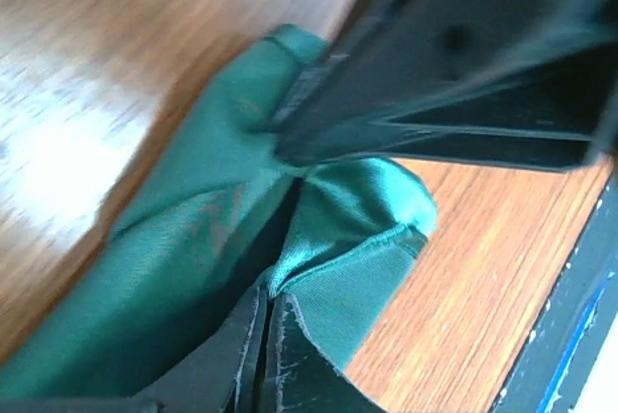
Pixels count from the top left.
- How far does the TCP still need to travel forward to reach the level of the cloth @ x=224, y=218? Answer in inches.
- It's 0.7 inches.
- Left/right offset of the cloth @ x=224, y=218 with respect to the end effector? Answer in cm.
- It comes to 1.3 centimeters left.
